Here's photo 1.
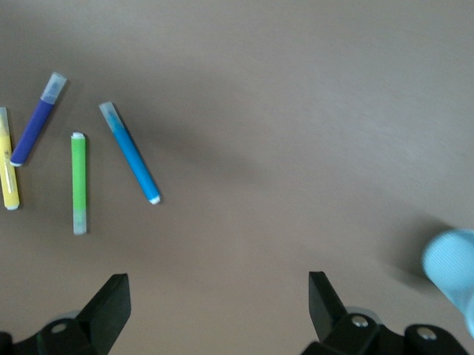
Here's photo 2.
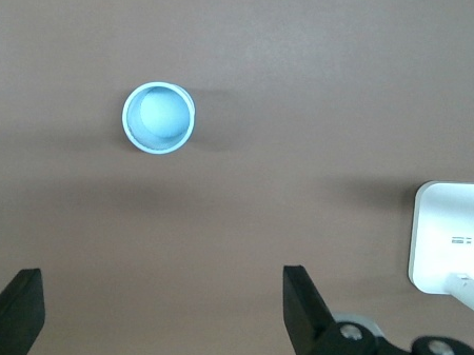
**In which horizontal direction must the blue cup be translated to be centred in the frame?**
Right.

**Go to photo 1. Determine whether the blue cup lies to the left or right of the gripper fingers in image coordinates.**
Right.

